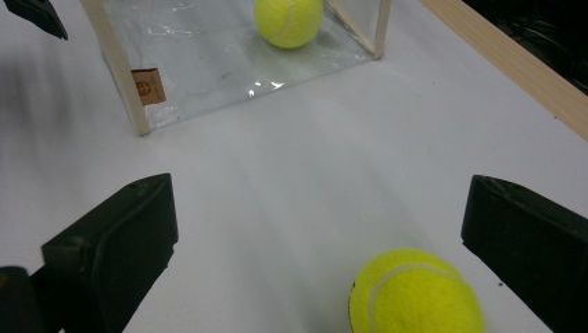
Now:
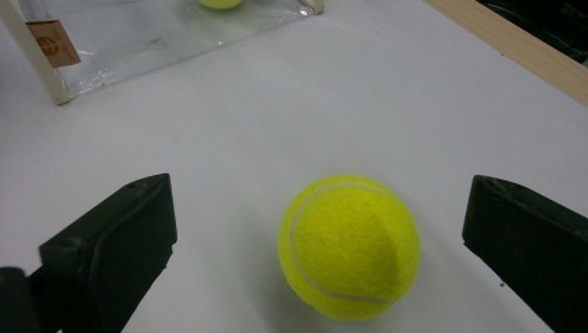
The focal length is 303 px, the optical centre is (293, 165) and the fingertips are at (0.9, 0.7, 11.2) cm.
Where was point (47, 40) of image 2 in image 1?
[144, 84]
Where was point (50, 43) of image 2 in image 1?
[146, 86]
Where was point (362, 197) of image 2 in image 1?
[438, 283]
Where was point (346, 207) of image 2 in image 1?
[423, 292]
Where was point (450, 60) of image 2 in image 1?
[503, 119]
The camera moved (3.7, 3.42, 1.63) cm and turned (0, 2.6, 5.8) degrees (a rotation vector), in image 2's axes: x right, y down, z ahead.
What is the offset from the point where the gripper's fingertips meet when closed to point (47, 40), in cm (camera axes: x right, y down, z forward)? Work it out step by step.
In image 1: (144, 84)
Lens distortion: small
Without the rotation = (144, 84) rotated by (0, -2.6, -5.8) degrees = (119, 99)
Disparity in x = 119 − 47 = 72 px
Pixels from centre = 119 − 293 = -174 px
Depth = (focal length × move right − pixels from centre × move ahead) / disparity = (303 × 3.7 − (-174) × 1.63) / 72 = (1121.1 − (-283.62)) / 72 = 1404.72 / 72 = 19.5 cm
Right of the camera ≈ -16.0 cm
Down from the camera ≈ -8.1 cm
Offset = (right, down, depth) − fingertips = (-16.0, -8.1, 19.5) − (0.9, 0.7, 11.2) = (-16.9, -8.8, 8.3) cm
Would the fingertips close on that exact spot? no
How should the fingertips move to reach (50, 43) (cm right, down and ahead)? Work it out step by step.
In image 1: (146, 86)
Lens distortion: small
Without the rotation = (146, 86) rotated by (0, -2.6, -5.8) degrees = (121, 100)
Disparity in x = 121 − 50 = 71 px
Pixels from centre = 121 − 293 = -172 px
Depth = (focal length × move right − pixels from centre × move ahead) / disparity = (303 × 3.7 − (-172) × 1.63) / 71 = (1121.1 − (-280.36)) / 71 = 1401.46 / 71 = 19.7 cm
Right of the camera ≈ -16.0 cm
Down from the camera ≈ -8.0 cm
Offset = (right, down, depth) − fingertips = (-16.0, -8.0, 19.7) − (0.9, 0.7, 11.2) = (-16.9, -8.7, 8.5) cm
Would the fingertips close on that exact spot? no
